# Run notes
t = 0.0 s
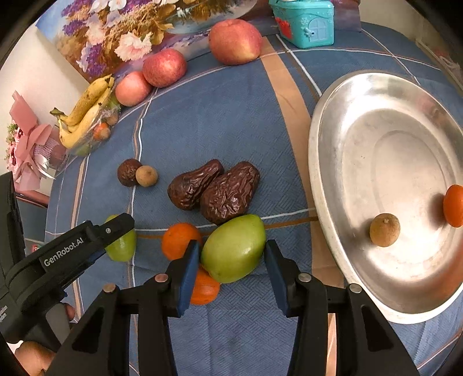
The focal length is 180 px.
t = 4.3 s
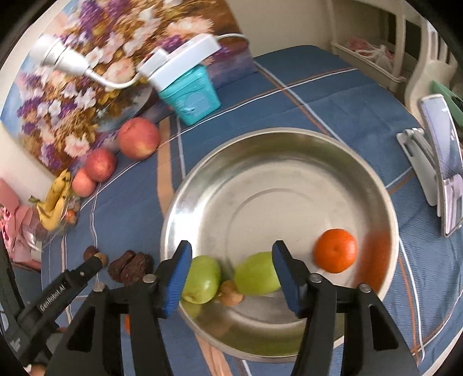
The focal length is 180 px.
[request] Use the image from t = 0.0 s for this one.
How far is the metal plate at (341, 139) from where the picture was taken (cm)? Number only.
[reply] 12.8
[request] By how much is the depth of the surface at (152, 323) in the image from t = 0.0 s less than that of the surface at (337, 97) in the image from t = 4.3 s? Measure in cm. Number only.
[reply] 16.2
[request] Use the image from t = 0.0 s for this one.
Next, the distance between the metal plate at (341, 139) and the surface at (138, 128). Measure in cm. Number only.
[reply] 27.5
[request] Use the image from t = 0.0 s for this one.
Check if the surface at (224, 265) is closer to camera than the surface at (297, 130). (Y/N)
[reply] Y
